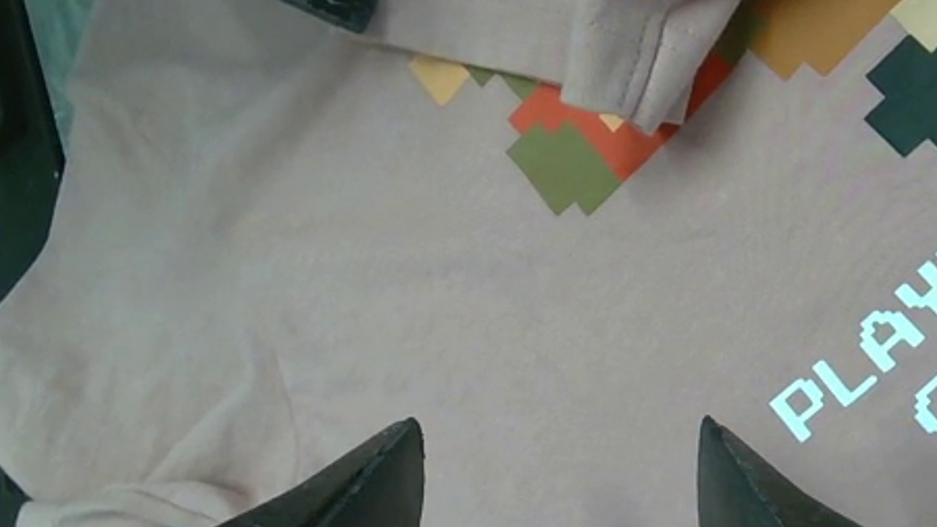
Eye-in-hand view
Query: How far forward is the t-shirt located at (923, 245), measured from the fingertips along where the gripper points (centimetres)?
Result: 5.8 cm forward.
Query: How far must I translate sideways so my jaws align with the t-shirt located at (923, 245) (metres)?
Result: Approximately 0.084 m right.
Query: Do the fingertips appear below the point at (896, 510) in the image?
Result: No.
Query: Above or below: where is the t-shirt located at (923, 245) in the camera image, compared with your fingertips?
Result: In the camera image, the t-shirt located at (923, 245) is above the fingertips.
